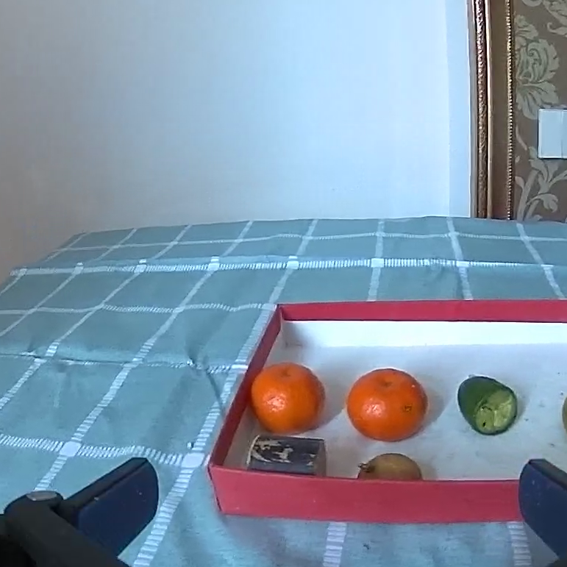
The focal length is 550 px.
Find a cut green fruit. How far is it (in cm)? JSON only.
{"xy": [486, 403], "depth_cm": 30.6}
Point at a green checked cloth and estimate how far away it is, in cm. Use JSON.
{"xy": [110, 350], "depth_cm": 43.2}
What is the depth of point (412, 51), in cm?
86.9
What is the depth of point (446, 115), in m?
0.926
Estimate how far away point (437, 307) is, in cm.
40.6
